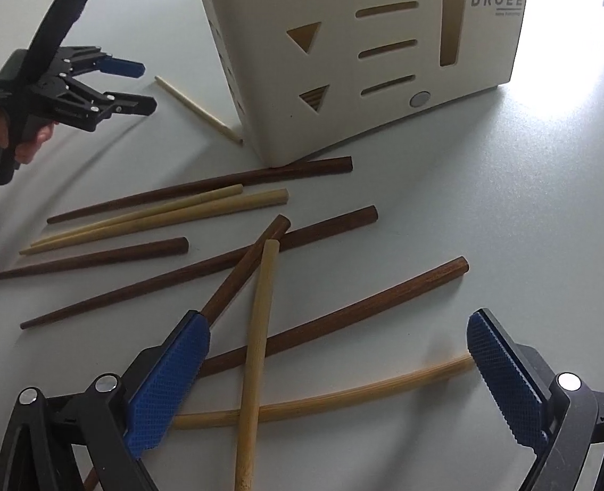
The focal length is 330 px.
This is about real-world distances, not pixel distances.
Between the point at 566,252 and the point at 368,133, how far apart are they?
141mm

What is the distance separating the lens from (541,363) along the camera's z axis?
0.242 feet

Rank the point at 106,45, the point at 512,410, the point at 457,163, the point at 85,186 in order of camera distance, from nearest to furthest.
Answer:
the point at 512,410 < the point at 457,163 < the point at 85,186 < the point at 106,45

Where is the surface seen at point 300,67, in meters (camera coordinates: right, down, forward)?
(-0.003, -0.087, 0.145)

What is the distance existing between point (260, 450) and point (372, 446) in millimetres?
46

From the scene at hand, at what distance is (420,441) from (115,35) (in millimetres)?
854

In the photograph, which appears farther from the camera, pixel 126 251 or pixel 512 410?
pixel 126 251

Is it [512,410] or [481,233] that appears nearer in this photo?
[512,410]

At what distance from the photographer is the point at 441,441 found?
105 mm

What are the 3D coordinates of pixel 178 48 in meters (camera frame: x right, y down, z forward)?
(-0.177, -0.259, 0.362)

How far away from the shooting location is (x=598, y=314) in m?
0.110

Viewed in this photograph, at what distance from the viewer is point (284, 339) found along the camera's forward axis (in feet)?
0.457

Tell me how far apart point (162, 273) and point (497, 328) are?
0.164 metres

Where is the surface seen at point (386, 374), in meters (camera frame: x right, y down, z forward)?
(0.033, 0.054, 0.125)

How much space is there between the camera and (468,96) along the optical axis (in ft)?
0.676

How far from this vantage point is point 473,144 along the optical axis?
0.592ft

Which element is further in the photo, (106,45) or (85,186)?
(106,45)

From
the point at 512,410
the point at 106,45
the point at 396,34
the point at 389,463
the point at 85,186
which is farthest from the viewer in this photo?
the point at 106,45

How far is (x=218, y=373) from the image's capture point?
0.138 m

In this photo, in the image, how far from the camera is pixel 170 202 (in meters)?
0.195

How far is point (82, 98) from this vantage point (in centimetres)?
19.5

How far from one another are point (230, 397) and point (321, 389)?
4.0 cm

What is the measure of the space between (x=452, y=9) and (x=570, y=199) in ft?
0.444
